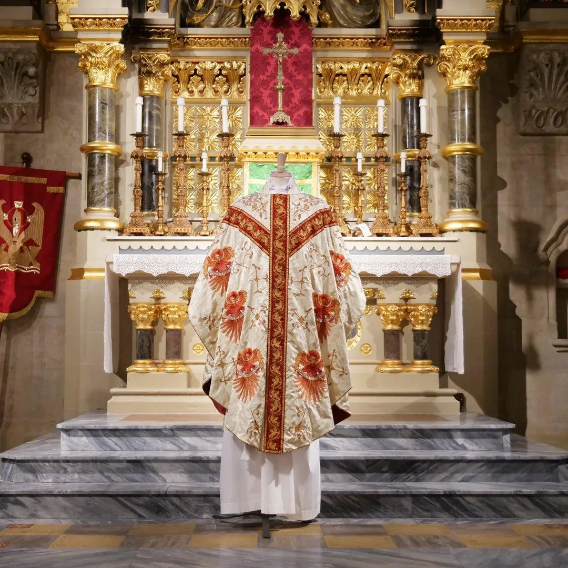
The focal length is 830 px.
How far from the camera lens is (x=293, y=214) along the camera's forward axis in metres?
4.78

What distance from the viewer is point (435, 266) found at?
6629 mm

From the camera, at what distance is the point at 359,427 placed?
5676mm

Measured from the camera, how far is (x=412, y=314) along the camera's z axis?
6.80 metres

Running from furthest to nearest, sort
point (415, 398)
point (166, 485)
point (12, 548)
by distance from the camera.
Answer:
point (415, 398) → point (166, 485) → point (12, 548)

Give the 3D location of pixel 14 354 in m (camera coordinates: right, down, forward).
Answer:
(-2.60, 0.68, 7.98)

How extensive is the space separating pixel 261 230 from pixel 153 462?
168 centimetres

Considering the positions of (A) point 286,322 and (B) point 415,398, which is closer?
(A) point 286,322

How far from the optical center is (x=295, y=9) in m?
7.86

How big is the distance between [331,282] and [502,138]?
425 centimetres

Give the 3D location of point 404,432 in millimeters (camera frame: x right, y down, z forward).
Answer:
(827, 1015, 5668)

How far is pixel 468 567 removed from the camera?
12.8 feet

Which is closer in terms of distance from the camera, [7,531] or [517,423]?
[7,531]

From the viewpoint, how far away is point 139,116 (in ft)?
22.9

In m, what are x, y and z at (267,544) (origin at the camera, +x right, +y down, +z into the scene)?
(-0.08, 1.34, 4.28)

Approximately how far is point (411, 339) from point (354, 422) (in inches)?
50.0

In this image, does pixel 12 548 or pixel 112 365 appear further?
pixel 112 365

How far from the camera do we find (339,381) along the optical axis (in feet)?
15.3

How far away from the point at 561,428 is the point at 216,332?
465 cm

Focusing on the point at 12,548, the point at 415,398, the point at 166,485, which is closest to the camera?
the point at 12,548

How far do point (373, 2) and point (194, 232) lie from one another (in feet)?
9.81

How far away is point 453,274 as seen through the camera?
6.92m

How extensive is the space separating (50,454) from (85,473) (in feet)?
0.93
